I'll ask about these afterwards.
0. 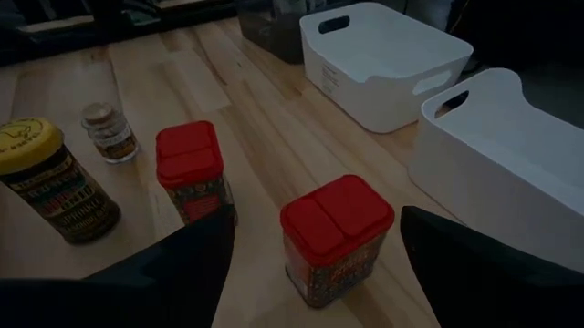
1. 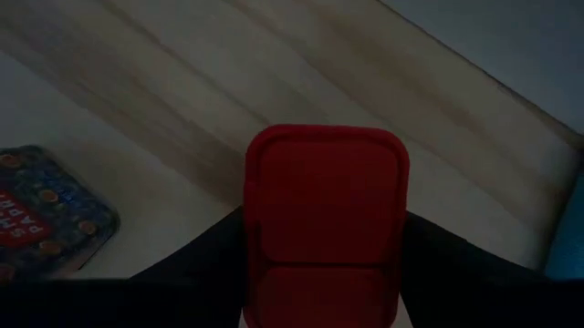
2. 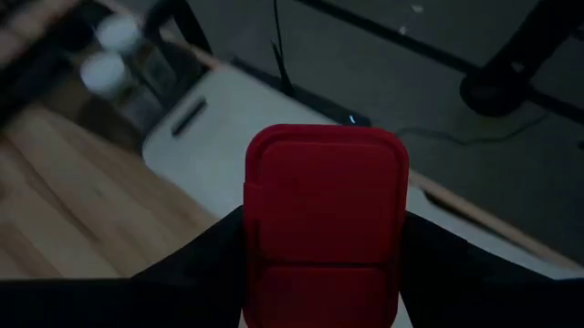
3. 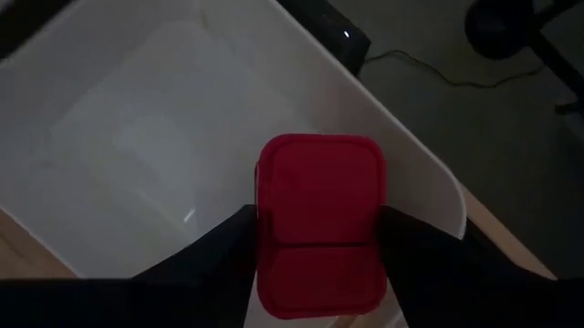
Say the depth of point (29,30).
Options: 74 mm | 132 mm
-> 132 mm
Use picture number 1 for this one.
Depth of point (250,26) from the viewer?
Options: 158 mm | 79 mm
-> 158 mm
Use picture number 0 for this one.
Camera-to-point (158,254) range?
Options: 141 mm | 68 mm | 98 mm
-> 68 mm
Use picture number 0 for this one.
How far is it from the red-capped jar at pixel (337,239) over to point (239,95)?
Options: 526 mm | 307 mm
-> 307 mm
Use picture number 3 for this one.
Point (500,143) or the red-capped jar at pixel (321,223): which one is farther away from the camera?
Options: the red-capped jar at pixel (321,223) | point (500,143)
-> point (500,143)
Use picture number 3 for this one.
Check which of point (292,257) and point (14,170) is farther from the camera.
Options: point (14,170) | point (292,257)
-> point (14,170)
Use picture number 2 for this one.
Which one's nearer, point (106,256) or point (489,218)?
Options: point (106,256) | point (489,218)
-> point (489,218)
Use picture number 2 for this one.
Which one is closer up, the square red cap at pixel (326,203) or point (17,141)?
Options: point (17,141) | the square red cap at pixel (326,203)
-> the square red cap at pixel (326,203)
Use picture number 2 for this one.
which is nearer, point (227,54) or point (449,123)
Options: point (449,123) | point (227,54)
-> point (449,123)
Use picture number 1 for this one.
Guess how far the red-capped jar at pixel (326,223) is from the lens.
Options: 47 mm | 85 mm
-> 85 mm
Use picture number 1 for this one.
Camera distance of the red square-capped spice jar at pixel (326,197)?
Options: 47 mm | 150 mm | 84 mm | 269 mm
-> 84 mm
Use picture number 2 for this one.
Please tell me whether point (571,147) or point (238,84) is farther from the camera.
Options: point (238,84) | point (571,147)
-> point (571,147)
